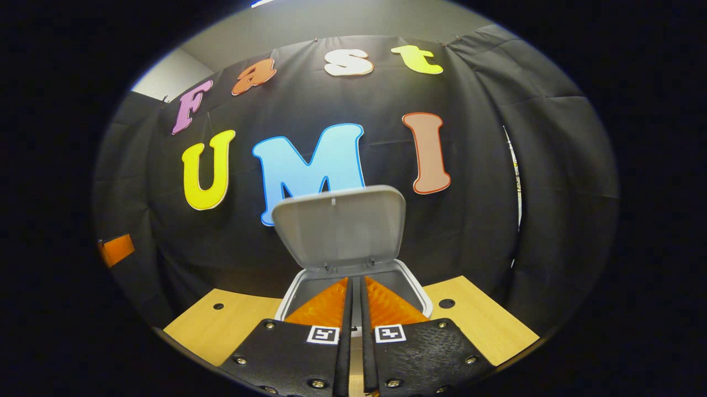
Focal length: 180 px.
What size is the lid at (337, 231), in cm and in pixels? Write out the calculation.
Physical size: about 18.3 cm
Edge pixels: (280, 239), (404, 222)
Apparent size = sqrt((404 - 280)^2 + (239 - 222)^2) = 125 px
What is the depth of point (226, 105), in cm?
43.8
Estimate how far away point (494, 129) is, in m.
0.43
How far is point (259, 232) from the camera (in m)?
0.48
